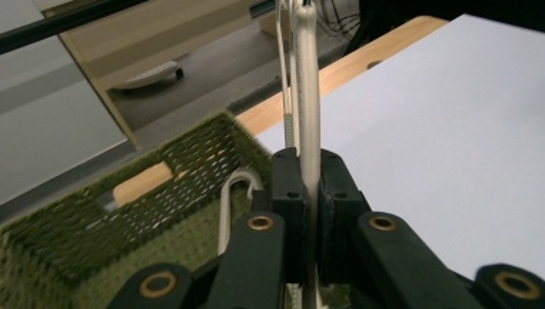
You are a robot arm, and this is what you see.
Q1. What's the camera's distance to the basket at (62,235)?
A1. About 32.9 cm

Q2. What's the z-distance of point (125,223) from the camera?
A2. About 36.9 cm

Q3. Estimate depth: point (77,57).
A3. About 121.8 cm

Q4. Please tell me the depth of point (412,119) as seen from the camera.
A4. About 48.0 cm

Q5. I wonder if point (326,212) is further away from the camera than point (374,99). (yes/no)
A5. No

